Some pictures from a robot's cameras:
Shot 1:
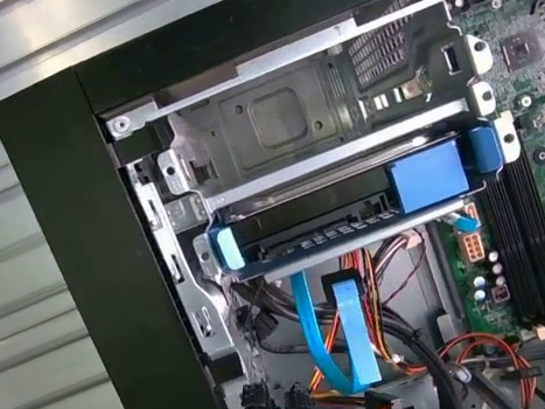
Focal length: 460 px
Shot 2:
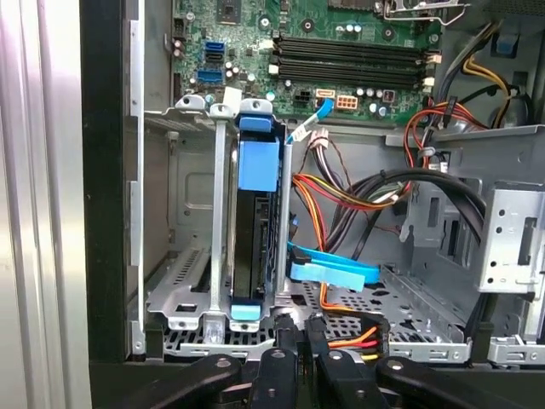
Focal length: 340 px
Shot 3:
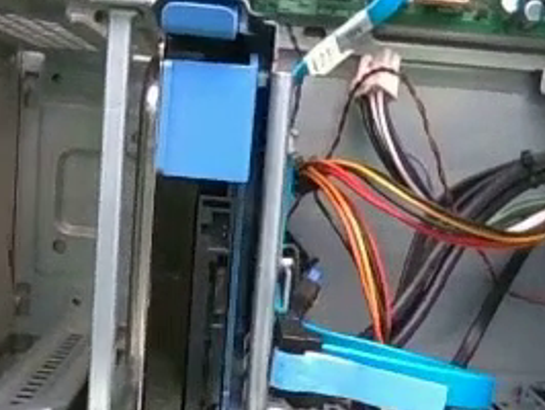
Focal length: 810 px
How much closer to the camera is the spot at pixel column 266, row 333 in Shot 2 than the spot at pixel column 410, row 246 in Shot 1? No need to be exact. 137 mm
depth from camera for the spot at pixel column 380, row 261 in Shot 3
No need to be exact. 329 mm
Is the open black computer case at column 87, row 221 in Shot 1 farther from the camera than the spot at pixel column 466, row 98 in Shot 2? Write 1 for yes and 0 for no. 0
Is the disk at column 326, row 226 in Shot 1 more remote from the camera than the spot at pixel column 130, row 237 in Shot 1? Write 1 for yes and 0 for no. 1
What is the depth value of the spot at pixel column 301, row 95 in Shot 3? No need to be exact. 340 mm
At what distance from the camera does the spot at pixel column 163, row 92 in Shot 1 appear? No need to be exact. 164 mm
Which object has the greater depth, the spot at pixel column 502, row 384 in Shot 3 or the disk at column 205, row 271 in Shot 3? the spot at pixel column 502, row 384 in Shot 3
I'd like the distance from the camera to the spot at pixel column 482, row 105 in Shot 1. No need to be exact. 184 mm
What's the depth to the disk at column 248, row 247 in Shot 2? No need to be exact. 197 mm
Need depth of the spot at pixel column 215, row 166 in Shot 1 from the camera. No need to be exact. 336 mm
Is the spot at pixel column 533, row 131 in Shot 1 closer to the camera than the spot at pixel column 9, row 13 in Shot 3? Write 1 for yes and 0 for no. 0
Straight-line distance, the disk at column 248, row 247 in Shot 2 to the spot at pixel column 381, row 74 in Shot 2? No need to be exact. 223 mm
